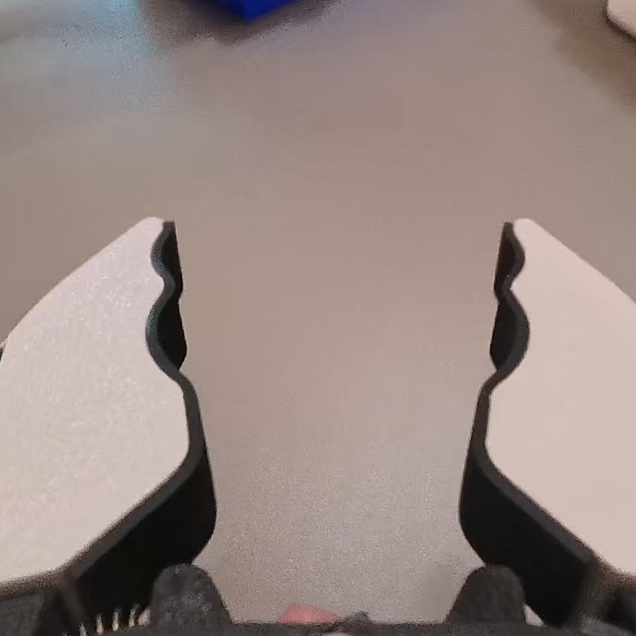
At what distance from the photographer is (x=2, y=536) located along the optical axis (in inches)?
2.69

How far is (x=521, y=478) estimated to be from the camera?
0.072 metres

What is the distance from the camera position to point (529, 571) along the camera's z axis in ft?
0.236

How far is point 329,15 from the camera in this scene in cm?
43.2

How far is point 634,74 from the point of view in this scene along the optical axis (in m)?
0.371

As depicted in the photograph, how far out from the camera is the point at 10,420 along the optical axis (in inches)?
3.19

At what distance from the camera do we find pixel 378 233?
32.0cm

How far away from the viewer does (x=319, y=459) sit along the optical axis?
259 millimetres

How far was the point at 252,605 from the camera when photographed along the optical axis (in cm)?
23.4
